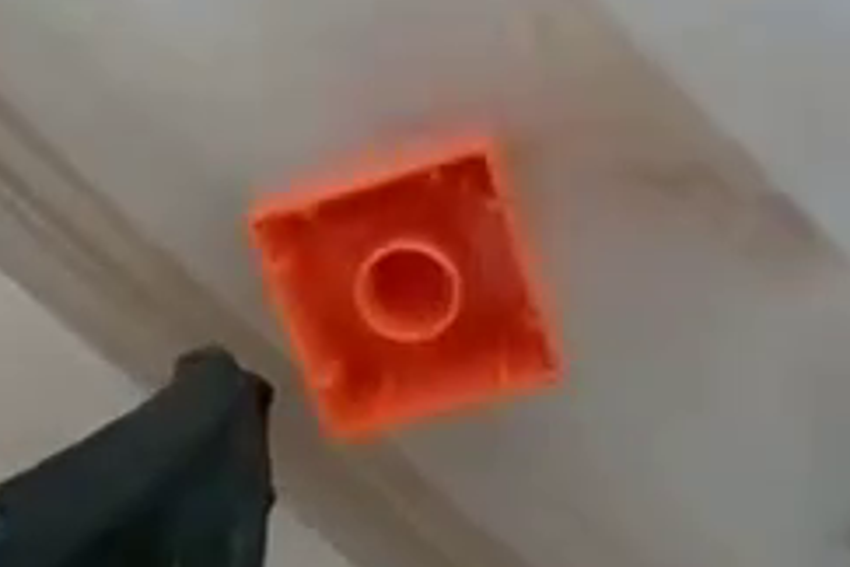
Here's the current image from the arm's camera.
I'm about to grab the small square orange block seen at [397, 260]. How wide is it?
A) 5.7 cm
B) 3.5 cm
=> B) 3.5 cm
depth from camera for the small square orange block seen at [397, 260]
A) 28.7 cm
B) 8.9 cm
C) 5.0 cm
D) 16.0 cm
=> D) 16.0 cm
